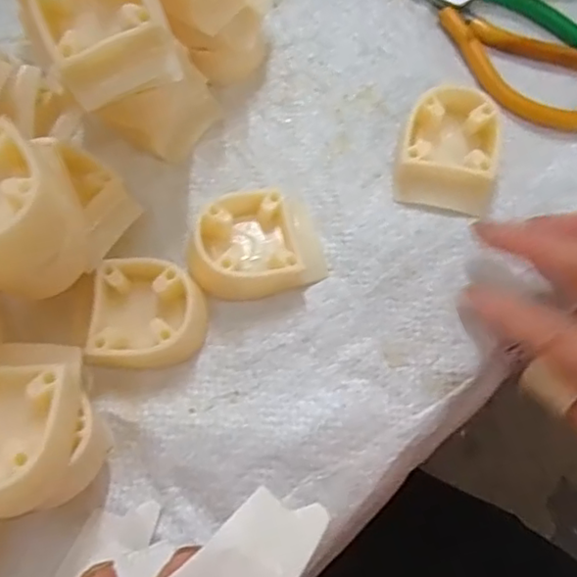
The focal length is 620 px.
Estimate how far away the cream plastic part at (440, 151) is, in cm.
30.9
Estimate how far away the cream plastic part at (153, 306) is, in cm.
28.3
